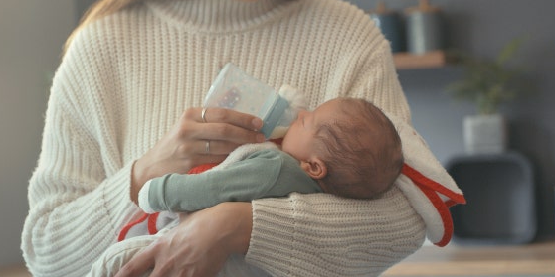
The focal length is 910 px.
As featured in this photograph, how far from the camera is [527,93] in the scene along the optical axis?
12.1 ft

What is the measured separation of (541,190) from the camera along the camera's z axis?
3.70 m

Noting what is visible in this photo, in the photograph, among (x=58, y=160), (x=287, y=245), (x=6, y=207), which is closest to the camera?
(x=287, y=245)

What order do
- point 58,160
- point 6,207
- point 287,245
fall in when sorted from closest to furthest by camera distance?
point 287,245, point 58,160, point 6,207

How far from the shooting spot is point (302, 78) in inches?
52.6

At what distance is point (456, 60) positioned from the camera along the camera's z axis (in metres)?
3.74

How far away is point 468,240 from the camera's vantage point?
3.60 metres

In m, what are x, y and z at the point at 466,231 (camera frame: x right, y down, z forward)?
(0.77, 0.38, 3.73)

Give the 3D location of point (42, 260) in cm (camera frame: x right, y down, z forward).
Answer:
(-33, 17, 128)

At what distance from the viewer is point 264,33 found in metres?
1.39

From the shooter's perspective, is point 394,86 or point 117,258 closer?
point 117,258

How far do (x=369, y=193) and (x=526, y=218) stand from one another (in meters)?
2.64

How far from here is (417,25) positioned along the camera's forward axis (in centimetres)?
370

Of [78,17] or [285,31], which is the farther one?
[78,17]

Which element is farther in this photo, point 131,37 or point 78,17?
point 78,17

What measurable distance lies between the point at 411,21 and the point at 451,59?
0.74 feet

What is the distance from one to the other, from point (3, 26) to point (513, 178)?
2.10 meters

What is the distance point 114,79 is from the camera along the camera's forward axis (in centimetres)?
135

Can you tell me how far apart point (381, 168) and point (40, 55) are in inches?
112

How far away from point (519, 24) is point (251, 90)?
8.94 feet

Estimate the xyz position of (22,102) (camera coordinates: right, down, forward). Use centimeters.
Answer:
(-101, -14, 362)

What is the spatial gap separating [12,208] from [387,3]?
1.75 metres

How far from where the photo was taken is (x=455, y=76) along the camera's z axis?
12.6 ft
